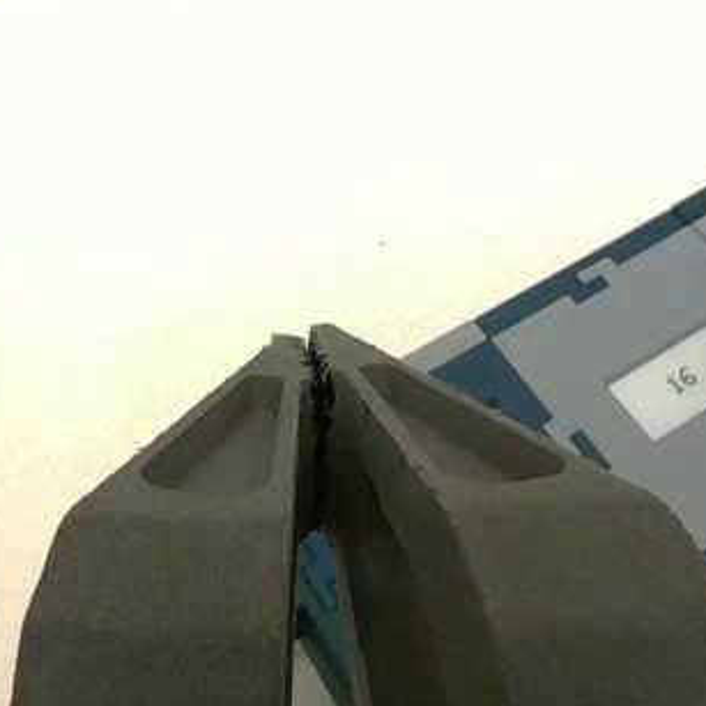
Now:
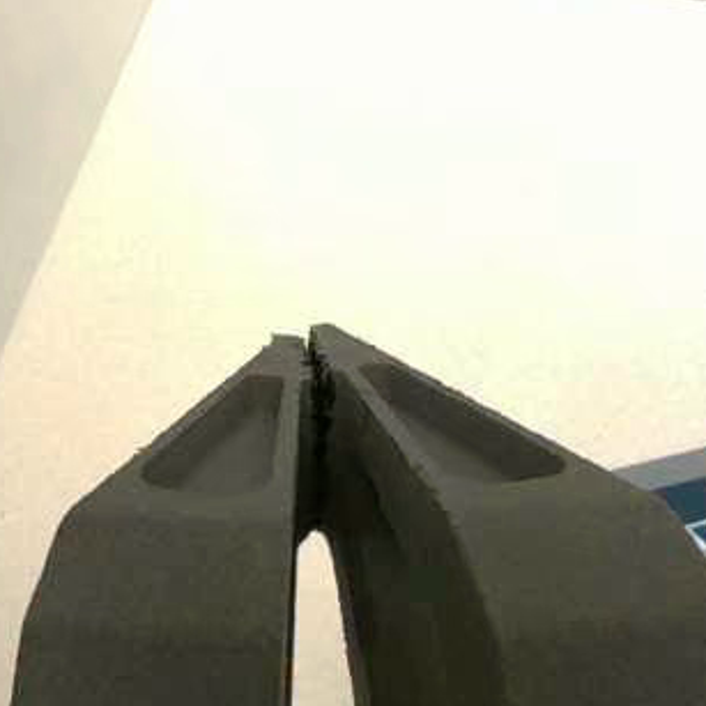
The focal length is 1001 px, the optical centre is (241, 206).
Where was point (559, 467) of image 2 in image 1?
on the gripper
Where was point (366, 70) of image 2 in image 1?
[18, 98]
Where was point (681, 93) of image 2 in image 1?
[317, 54]
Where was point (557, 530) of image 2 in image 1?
on the gripper
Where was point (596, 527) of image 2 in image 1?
on the gripper
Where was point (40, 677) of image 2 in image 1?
on the gripper
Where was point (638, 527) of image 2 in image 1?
on the gripper
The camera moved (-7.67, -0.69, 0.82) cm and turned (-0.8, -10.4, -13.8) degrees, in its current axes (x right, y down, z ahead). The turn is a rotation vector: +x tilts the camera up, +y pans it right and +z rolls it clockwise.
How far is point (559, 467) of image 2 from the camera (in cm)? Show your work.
Match in image 1: it moves with the camera, so can't triangulate
Depth by eye ≈ 9.2 cm
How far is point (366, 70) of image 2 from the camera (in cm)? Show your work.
Match in image 1: (18, 98)
Lens distortion: small
Without the rotation = (18, 98) rotated by (0.8, 10.4, 13.8) degrees = (234, 59)
Shift in x = 234 - 366 = -132 px
Pixels from centre = 234 - 241 = -7 px
Depth = (focal length × move right - pixels from centre × move ahead) / shift = (1001 × (-7.67) - (-7) × 0.82) / (-132) = (-7677.67 - (-5.74)) / (-132) = -7671.93 / (-132) = 58.1 cm
